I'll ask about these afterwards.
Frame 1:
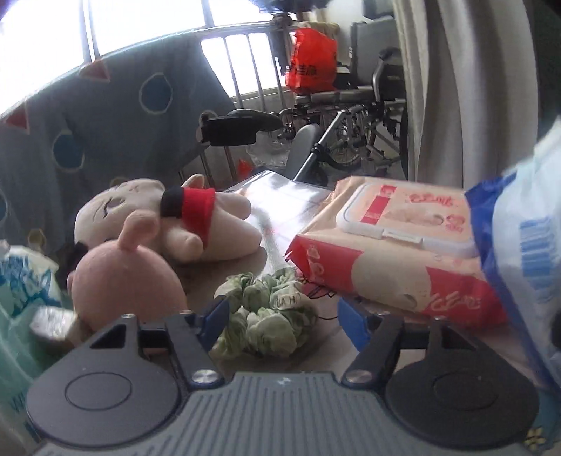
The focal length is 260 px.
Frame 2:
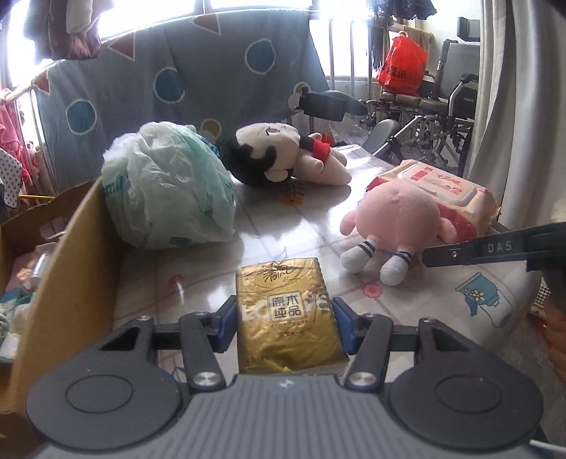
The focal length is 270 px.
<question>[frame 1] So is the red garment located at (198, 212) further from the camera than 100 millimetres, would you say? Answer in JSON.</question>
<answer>{"result": true}</answer>
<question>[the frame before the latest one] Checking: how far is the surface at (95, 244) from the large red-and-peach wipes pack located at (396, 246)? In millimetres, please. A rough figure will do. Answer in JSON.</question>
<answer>{"result_mm": 236}</answer>
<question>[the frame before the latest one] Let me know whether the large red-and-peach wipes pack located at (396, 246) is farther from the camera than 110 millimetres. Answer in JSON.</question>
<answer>{"result": true}</answer>
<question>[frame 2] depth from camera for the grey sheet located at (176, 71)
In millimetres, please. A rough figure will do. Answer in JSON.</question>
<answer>{"result_mm": 1126}</answer>
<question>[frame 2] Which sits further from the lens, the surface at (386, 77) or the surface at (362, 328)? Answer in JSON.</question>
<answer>{"result": "surface at (386, 77)"}</answer>
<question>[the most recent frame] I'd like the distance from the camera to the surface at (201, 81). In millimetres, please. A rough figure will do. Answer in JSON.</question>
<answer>{"result_mm": 1204}</answer>
